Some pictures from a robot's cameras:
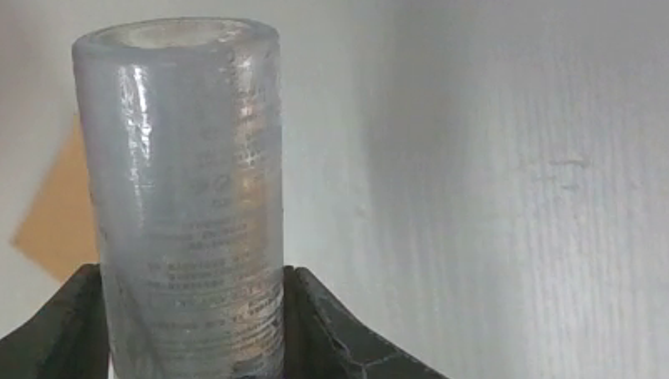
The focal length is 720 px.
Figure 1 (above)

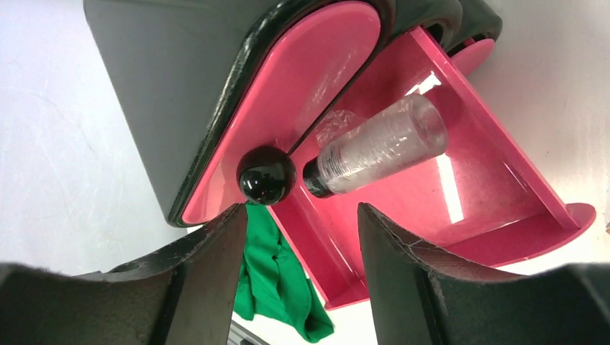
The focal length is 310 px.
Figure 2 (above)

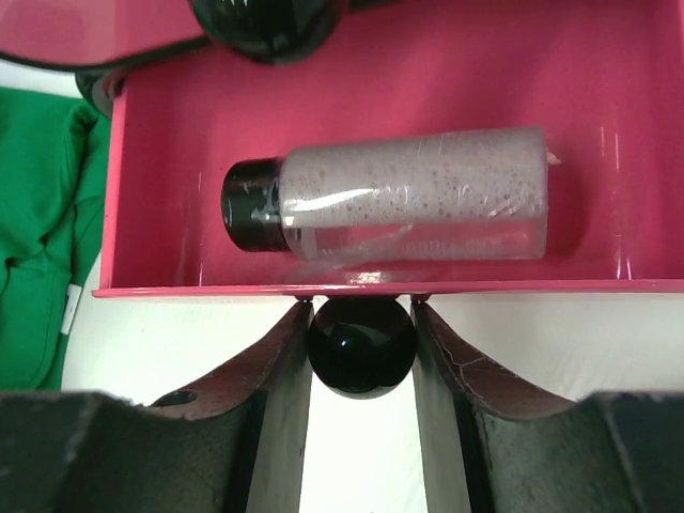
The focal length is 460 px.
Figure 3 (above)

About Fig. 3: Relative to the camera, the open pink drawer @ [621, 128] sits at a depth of 12.7 centimetres.
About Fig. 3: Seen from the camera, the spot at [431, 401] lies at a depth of 9.8 centimetres.
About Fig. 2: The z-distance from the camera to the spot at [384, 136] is 15.6 centimetres.
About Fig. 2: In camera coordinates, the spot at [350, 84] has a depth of 14.9 centimetres.
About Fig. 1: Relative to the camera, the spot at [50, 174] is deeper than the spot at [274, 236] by 11.7 centimetres.
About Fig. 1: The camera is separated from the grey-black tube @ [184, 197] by 11.4 centimetres.
